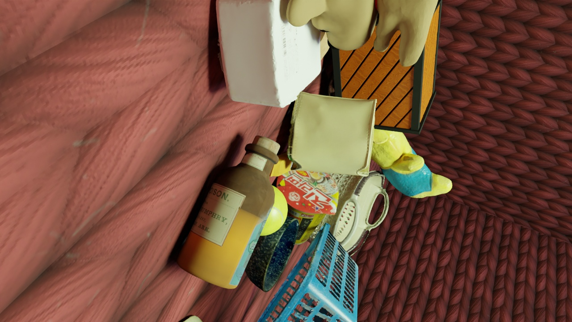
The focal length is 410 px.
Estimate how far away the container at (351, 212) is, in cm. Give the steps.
Edges: (351, 176), (351, 255)
Real span ~ 16.0 cm
Apparent span = 255 - 176 = 79 px
Depth = focal length * real span / apparent span = 410 * 16.0 / 79 = 83.0 cm
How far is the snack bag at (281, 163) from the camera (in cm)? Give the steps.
Edges: (286, 153), (275, 176)
Real span ~ 3.9 cm
Apparent span = sqrt((286 - 275)**2 + (176 - 153)**2) = 25 px
Depth = focal length * real span / apparent span = 410 * 3.9 / 25 = 64.0 cm
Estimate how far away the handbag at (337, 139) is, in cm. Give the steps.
Edges: (290, 130), (372, 138)
Real span ~ 11.8 cm
Apparent span = sqrt((372 - 290)**2 + (138 - 130)**2) = 82 px
Depth = focal length * real span / apparent span = 410 * 11.8 / 82 = 59.0 cm
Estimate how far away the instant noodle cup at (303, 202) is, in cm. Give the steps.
Edges: (299, 170), (299, 244)
Real span ~ 12.2 cm
Apparent span = 244 - 170 = 74 px
Depth = focal length * real span / apparent span = 410 * 12.2 / 74 = 67.6 cm
